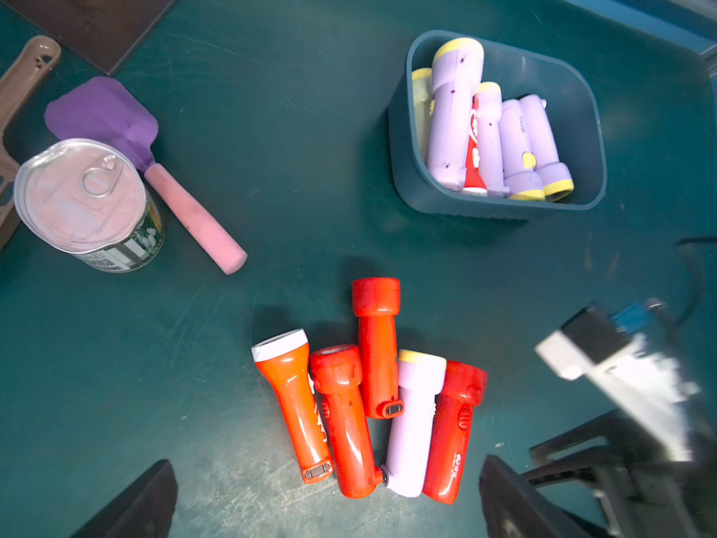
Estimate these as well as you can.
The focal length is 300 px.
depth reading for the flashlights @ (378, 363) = 0.271 m.
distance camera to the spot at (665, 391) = 0.210 m.
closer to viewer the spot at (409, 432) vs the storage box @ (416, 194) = The spot at (409, 432).
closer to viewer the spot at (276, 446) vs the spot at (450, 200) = The spot at (276, 446).
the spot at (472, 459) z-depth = 0.331 m.
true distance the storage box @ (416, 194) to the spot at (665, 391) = 0.227 m.
